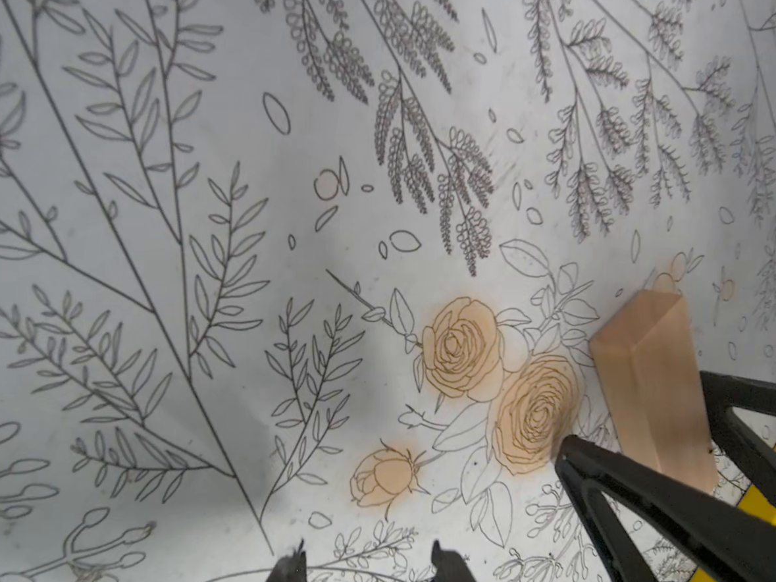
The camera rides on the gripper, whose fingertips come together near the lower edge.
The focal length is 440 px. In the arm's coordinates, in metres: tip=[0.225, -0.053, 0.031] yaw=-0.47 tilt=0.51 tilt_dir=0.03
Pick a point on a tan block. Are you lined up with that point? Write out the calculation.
Tan block: at (642, 346)
Going straight down, the gripper lands at: (321, 509)
Offset right in the picture ≈ 0.101 m
Offset up in the picture ≈ 0.030 m
Picture right, in the arm's axes = (cos(yaw), sin(yaw)) = (cos(-0.47), sin(-0.47)) = (0.892, -0.453)
Picture up, in the arm's axes = (-sin(yaw), cos(yaw)) = (0.453, 0.892)
Move = offset right * picture right + offset up * picture up = 0.101 * (0.892, -0.453) + 0.030 * (0.453, 0.892) = (0.104, -0.019) m
Goal = tip + move = (0.225, -0.053) + (0.104, -0.019) = (0.329, -0.072) m
Length of the move = sqrt(0.104^2 + (-0.019)^2) = 0.106 m
Lined up (within 0.02 m)? 0.106 >= 0.02, so no
